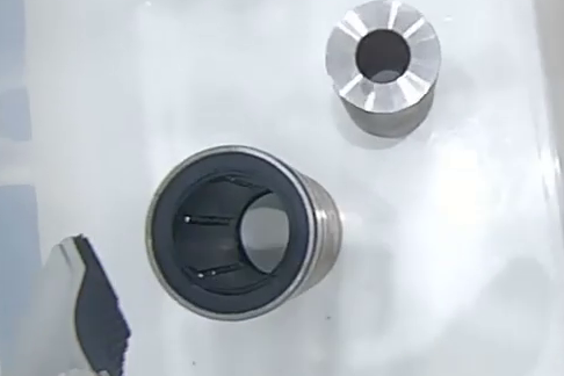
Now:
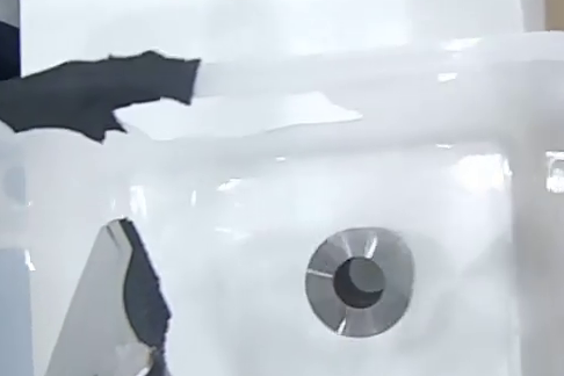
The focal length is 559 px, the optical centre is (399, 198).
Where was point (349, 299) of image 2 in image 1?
[371, 72]
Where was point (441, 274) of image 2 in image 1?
[466, 90]
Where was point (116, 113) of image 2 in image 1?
out of view
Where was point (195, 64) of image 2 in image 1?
out of view
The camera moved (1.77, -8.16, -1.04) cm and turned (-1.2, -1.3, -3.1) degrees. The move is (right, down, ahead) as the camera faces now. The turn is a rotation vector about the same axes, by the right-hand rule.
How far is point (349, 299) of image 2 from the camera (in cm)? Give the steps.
Same point in image 1: (371, 72)
Lens distortion: small
Without the rotation = (371, 72) rotated by (1.2, 1.3, 3.1) degrees = (391, 59)
Disparity in y = 59 − 299 = -240 px
Pixels from centre = 59 − 198 = -139 px
Depth = (focal length × move down − pixels from centre × move ahead) ÷ disparity = (559 × (-8.16) − (-139) × (-1.04)) ÷ (-240) = (-4561.44 − 144.56) ÷ (-240) = -4706 ÷ (-240) = 19.6 cm
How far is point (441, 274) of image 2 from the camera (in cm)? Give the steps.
Same point in image 1: (466, 90)
Lens distortion: small
Without the rotation = (466, 90) rotated by (1.2, 1.3, 3.1) degrees = (485, 82)
Disparity in y = 82 − 274 = -192 px
Pixels from centre = 82 − 198 = -116 px
Depth = (focal length × move down − pixels from centre × move ahead) ÷ disparity = (559 × (-8.16) − (-116) × (-1.04)) ÷ (-192) = (-4561.44 − 120.64) ÷ (-192) = -4682.08 ÷ (-192) = 24.4 cm
